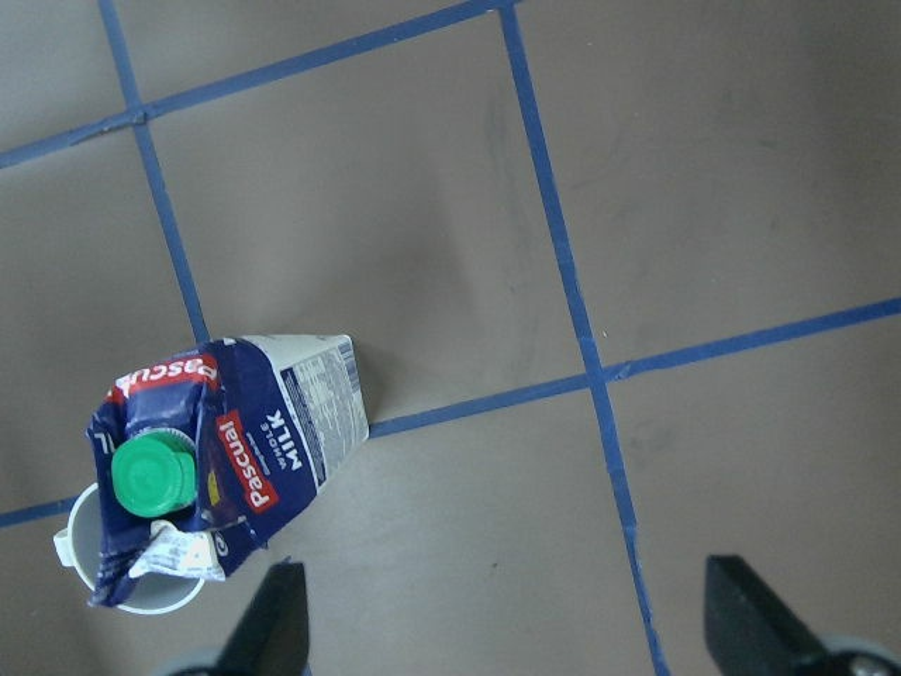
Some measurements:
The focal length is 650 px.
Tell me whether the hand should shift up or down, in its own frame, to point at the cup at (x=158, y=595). down
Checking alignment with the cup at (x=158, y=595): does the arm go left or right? left
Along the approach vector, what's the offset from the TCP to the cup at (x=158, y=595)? 0.198 metres
